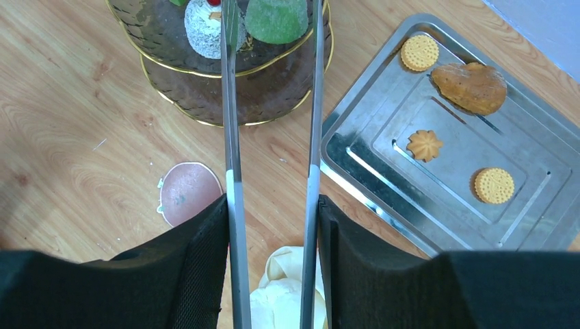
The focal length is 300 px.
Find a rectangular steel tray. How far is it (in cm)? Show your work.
Pixel: (522, 140)
Endpoints: (405, 236), (523, 85)
Apparent size = sqrt((523 - 405)^2 + (236 - 85)^2) = 192 px
True size ≈ 26.3 cm
Distance from the camera = focal length * true size / apparent size = 300 * 26.3 / 192 = 41.1 cm
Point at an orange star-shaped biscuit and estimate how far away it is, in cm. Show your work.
Pixel: (423, 145)
Endpoints: (414, 133), (434, 157)
Apparent size = sqrt((434 - 414)^2 + (157 - 133)^2) = 31 px
True size ≈ 4.1 cm
Distance from the camera = focal length * true size / apparent size = 300 * 4.1 / 31 = 39.7 cm
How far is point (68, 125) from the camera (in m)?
0.376
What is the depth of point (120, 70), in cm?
38.3
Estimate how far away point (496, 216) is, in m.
0.390
